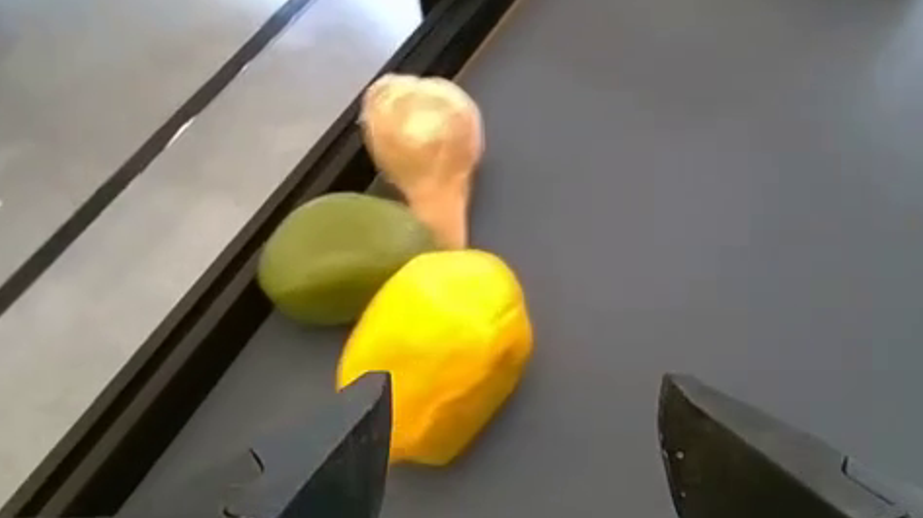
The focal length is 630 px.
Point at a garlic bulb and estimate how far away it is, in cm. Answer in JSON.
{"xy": [425, 139], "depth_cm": 22.6}
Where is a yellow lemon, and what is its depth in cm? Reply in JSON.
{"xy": [437, 355], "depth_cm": 16.5}
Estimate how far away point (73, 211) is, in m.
1.549
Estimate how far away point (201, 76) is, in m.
1.778
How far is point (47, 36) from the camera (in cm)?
201.6
